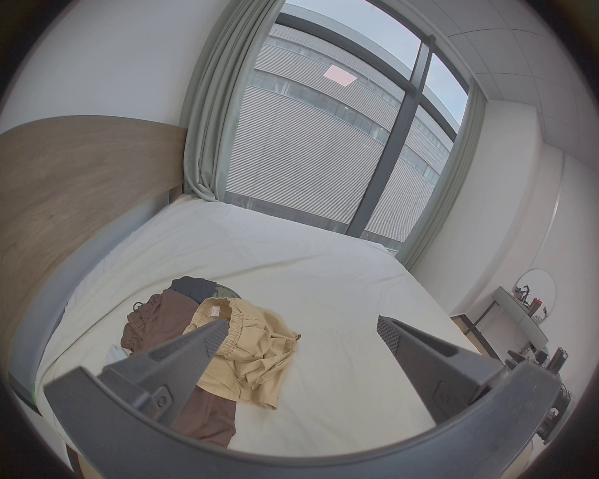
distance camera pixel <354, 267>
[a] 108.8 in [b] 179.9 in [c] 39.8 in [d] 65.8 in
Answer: [c] 39.8 in
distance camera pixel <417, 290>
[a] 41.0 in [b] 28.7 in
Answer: [a] 41.0 in
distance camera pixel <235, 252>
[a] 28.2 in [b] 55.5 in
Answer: [a] 28.2 in
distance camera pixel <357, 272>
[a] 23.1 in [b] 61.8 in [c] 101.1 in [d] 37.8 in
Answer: [d] 37.8 in
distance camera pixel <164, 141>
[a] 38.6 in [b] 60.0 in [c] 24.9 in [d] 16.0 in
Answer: [c] 24.9 in
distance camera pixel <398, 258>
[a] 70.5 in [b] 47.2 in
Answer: [a] 70.5 in
